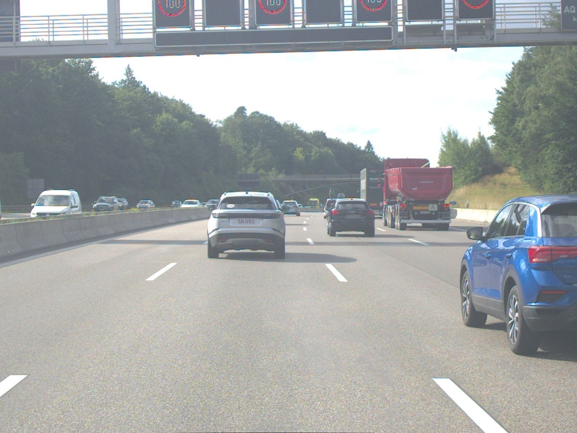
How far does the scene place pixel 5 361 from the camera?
37.1ft

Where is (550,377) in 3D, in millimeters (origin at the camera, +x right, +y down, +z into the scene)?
(2216, 1347, 10492)

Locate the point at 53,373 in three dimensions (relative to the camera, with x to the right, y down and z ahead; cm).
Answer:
(-202, 134, 1063)

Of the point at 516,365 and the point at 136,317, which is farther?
the point at 136,317

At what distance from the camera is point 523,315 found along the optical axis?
39.2 feet

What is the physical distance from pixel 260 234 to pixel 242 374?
58.5ft

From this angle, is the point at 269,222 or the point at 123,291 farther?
the point at 269,222

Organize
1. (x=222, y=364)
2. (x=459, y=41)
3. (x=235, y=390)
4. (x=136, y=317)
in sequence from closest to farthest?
(x=235, y=390)
(x=222, y=364)
(x=136, y=317)
(x=459, y=41)

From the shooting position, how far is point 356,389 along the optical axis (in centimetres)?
985

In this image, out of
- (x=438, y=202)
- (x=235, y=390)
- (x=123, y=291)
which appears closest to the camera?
(x=235, y=390)

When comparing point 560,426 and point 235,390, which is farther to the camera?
point 235,390

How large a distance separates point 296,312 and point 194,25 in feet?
104

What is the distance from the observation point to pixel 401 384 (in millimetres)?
10138

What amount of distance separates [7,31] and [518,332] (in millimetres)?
39296

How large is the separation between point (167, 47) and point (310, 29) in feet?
17.9

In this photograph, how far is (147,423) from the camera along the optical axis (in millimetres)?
8264

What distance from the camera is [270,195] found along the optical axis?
28.8 m

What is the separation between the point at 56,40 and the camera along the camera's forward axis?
47675 mm

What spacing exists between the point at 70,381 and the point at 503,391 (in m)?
3.51

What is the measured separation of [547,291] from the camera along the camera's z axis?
10.8 meters

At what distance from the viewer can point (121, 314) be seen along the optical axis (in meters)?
15.9

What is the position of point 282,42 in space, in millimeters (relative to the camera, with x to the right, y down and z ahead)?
(-216, -6518, 46584)

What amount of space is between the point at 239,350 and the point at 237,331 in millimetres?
1936
